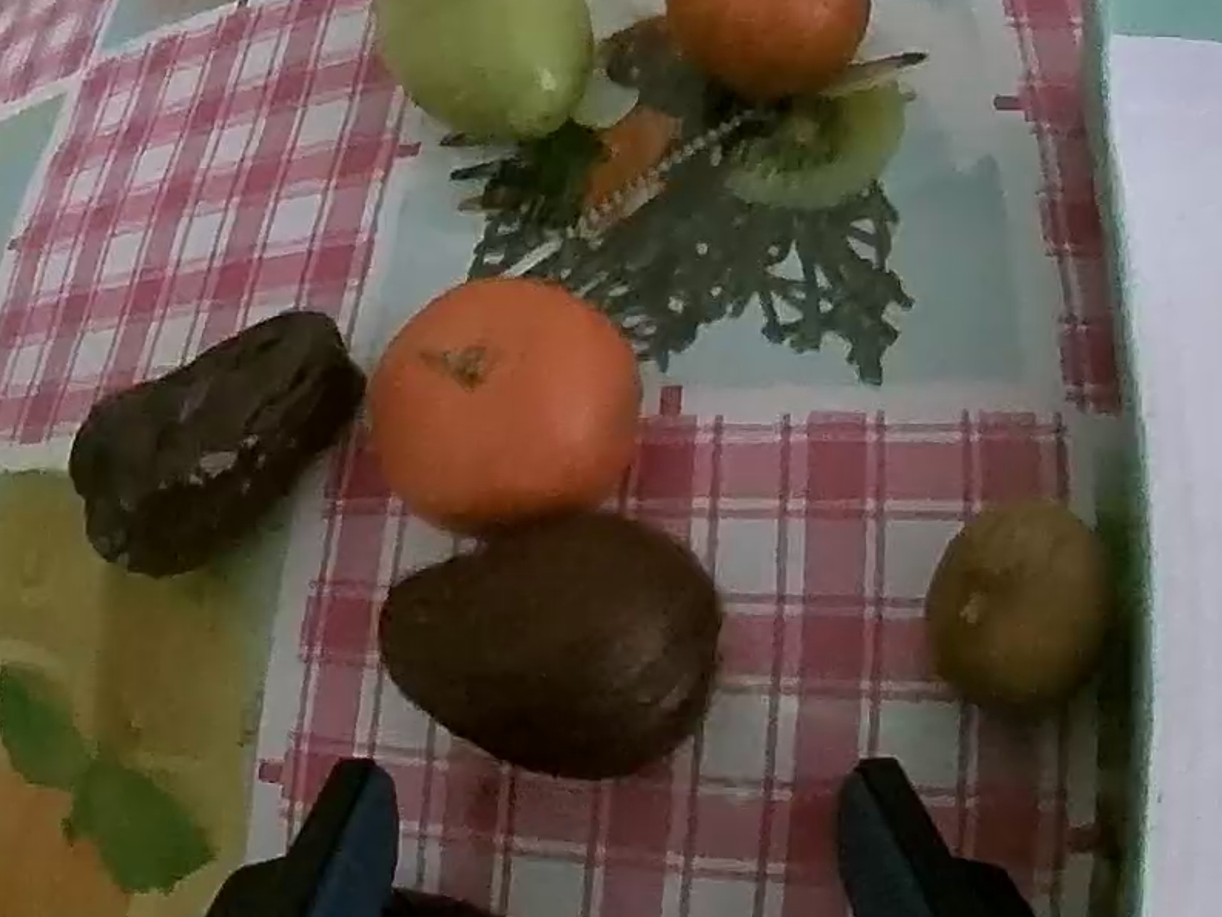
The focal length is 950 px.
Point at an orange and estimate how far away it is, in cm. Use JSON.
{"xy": [500, 404], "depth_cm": 12.4}
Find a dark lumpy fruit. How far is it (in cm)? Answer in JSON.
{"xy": [216, 441], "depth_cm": 14.4}
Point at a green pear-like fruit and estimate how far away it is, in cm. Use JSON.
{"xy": [484, 28], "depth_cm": 14.6}
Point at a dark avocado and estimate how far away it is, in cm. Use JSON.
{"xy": [553, 640], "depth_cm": 11.2}
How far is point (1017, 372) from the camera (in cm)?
13.5
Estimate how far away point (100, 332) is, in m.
0.196
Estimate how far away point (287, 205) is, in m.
0.188
